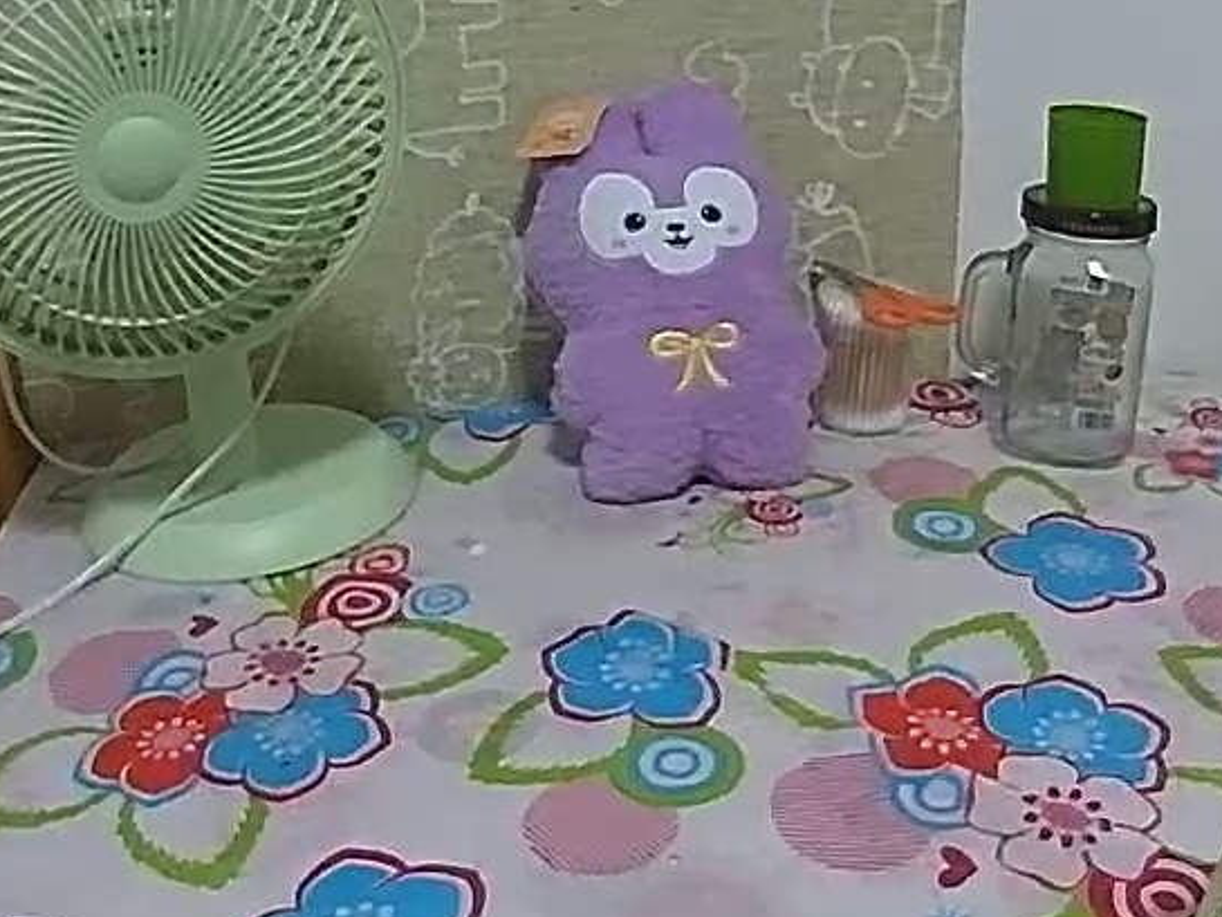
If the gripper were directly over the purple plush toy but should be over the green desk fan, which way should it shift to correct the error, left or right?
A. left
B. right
A
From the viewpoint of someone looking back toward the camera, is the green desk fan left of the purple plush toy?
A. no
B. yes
A
